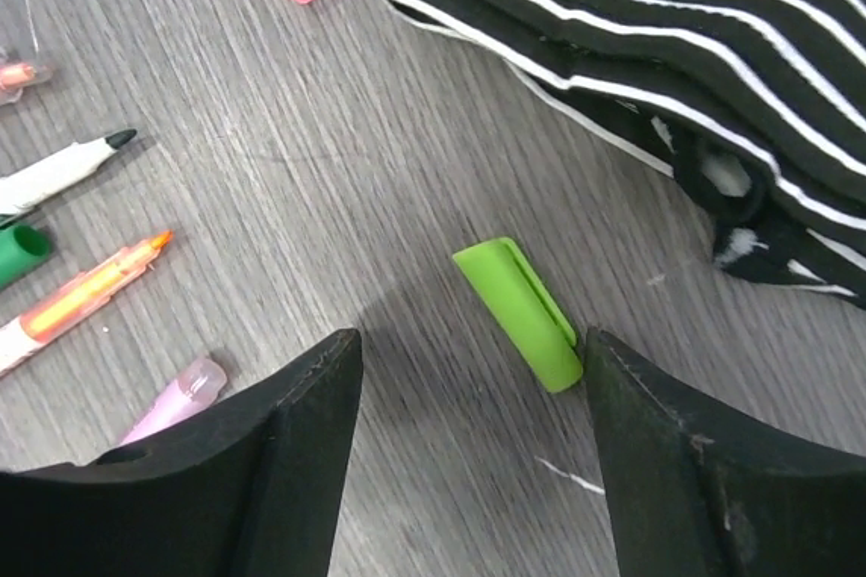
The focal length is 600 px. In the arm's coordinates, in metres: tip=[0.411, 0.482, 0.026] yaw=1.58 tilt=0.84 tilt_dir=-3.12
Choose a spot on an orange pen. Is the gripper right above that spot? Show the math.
Orange pen: pixel (28, 333)
Where the gripper would land: (468, 334)
Offset right in the picture ≈ -0.113 m
Offset up in the picture ≈ 0.000 m
Picture right, in the arm's axes = (cos(yaw), sin(yaw)) = (cos(1.58), sin(1.58)) = (-0.009, 1.000)
Picture up, in the arm's axes = (-sin(yaw), cos(yaw)) = (-1.000, -0.009)
Move = offset right · picture right + offset up · picture up = -0.113 · (-0.009, 1.000) + 0.000 · (-1.000, -0.009) = (0.001, -0.113) m
Goal = tip + move = (0.411, 0.482) + (0.001, -0.113) = (0.412, 0.369) m
Distance to move = √(0.001² + (-0.113)²) = 0.113 m
Lined up (within 0.02 m)? 0.113 ≥ 0.02, so no
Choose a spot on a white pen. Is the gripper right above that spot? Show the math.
White pen: pixel (24, 190)
Where the gripper would land: (468, 334)
Offset right in the picture ≈ -0.112 m
Offset up in the picture ≈ 0.036 m
Picture right, in the arm's axes = (cos(yaw), sin(yaw)) = (cos(1.58), sin(1.58)) = (-0.009, 1.000)
Picture up, in the arm's axes = (-sin(yaw), cos(yaw)) = (-1.000, -0.009)
Move = offset right · picture right + offset up · picture up = -0.112 · (-0.009, 1.000) + 0.036 · (-1.000, -0.009) = (-0.035, -0.112) m
Goal = tip + move = (0.411, 0.482) + (-0.035, -0.112) = (0.376, 0.370) m
Distance to move = √((-0.035)² + (-0.112)²) = 0.117 m
Lined up (within 0.02 m)? 0.117 ≥ 0.02, so no
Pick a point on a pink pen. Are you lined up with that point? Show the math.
Pink pen: pixel (193, 391)
Where the gripper would land: (468, 334)
Offset right in the picture ≈ -0.069 m
Offset up in the picture ≈ -0.014 m
Picture right, in the arm's axes = (cos(yaw), sin(yaw)) = (cos(1.58), sin(1.58)) = (-0.009, 1.000)
Picture up, in the arm's axes = (-sin(yaw), cos(yaw)) = (-1.000, -0.009)
Move = offset right · picture right + offset up · picture up = -0.069 · (-0.009, 1.000) + (-0.014) · (-1.000, -0.009) = (0.015, -0.069) m
Goal = tip + move = (0.411, 0.482) + (0.015, -0.069) = (0.426, 0.413) m
Distance to move = √(0.015² + (-0.069)²) = 0.071 m
Lined up (within 0.02 m)? 0.071 ≥ 0.02, so no
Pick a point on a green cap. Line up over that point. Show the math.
Green cap: pixel (24, 247)
Where the gripper would land: (468, 334)
Offset right in the picture ≈ -0.113 m
Offset up in the picture ≈ 0.022 m
Picture right, in the arm's axes = (cos(yaw), sin(yaw)) = (cos(1.58), sin(1.58)) = (-0.009, 1.000)
Picture up, in the arm's axes = (-sin(yaw), cos(yaw)) = (-1.000, -0.009)
Move = offset right · picture right + offset up · picture up = -0.113 · (-0.009, 1.000) + 0.022 · (-1.000, -0.009) = (-0.021, -0.113) m
Goal = tip + move = (0.411, 0.482) + (-0.021, -0.113) = (0.390, 0.369) m
Distance to move = √((-0.021)² + (-0.113)²) = 0.115 m
Lined up before the move (within 0.02 m)? 0.115 ≥ 0.02, so no
